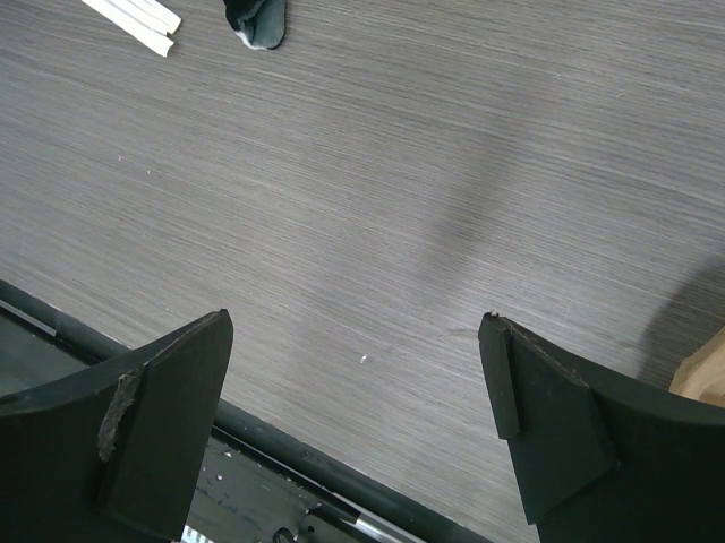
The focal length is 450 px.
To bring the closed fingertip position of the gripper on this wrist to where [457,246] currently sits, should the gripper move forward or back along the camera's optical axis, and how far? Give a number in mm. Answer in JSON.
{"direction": "forward", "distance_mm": 168}

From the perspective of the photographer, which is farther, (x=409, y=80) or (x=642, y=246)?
(x=409, y=80)

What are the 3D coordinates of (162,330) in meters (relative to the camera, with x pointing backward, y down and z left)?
(-0.415, 0.056, 0.190)

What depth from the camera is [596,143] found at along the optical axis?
28.0 cm

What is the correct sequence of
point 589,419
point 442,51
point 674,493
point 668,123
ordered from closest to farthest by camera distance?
point 674,493 → point 589,419 → point 668,123 → point 442,51

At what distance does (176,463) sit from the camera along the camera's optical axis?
0.108 metres

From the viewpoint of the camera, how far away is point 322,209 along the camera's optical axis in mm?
346

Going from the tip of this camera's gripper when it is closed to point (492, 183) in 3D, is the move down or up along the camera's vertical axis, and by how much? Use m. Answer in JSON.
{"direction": "up", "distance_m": 0.078}

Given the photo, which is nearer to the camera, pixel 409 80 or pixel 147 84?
pixel 409 80

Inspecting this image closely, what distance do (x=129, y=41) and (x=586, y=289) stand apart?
1.372ft

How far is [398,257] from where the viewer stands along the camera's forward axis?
1.091ft

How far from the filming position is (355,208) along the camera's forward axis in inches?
13.28

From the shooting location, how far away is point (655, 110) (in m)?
0.267

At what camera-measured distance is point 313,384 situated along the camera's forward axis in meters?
0.372

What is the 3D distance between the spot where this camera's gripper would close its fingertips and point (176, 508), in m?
0.072

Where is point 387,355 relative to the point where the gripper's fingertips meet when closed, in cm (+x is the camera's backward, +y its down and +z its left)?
(-19.8, 4.8, -2.1)

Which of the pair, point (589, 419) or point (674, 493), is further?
point (589, 419)

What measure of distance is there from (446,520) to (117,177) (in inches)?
16.38

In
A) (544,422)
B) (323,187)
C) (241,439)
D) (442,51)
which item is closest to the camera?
(544,422)

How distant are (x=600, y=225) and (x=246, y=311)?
28.0cm

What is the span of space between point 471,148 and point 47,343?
47.2 cm

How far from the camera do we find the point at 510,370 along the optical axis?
12.6 cm

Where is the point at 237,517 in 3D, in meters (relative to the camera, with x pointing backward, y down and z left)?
(-0.415, 0.233, 0.120)

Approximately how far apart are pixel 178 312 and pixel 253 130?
0.587ft

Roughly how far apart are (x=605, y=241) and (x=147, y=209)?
0.372 m

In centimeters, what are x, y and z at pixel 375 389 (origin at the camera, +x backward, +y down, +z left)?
(-35.5, 9.5, -0.9)

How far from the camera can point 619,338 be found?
293mm
